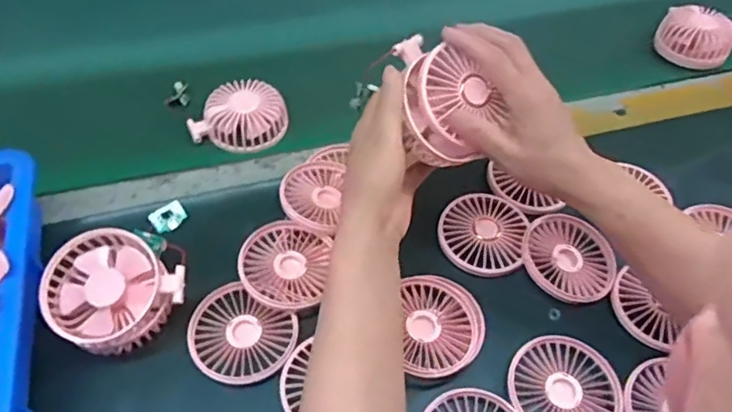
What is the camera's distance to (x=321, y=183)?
565mm

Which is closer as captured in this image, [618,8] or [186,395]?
[186,395]

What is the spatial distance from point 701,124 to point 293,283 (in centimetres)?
49.7

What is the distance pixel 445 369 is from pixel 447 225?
142 mm

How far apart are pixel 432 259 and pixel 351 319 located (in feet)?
0.496

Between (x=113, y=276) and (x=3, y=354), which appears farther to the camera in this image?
(x=113, y=276)

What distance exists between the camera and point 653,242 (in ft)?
1.395

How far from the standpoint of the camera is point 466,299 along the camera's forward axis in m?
0.504

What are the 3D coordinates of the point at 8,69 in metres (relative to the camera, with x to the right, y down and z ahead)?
(-0.438, -0.167, 0.708)

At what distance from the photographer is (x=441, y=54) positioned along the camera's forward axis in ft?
1.453

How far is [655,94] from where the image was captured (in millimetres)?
675

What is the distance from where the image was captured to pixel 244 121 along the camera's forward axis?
603 mm

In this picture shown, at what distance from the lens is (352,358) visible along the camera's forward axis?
1.310 feet

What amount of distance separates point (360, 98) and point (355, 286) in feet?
0.532

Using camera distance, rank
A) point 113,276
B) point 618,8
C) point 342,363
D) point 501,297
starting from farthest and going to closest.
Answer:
point 618,8, point 501,297, point 113,276, point 342,363

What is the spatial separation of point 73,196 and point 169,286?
0.596 feet

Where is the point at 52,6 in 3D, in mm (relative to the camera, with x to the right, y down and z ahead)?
(-403, -256, 742)

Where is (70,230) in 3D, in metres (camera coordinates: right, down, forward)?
(-0.273, 0.023, 0.535)

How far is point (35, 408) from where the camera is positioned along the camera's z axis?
43.2 centimetres

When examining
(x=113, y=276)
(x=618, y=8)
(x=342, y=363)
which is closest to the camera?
(x=342, y=363)

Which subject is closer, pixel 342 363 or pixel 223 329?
pixel 342 363

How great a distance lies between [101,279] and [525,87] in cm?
35.9

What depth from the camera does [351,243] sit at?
0.414m
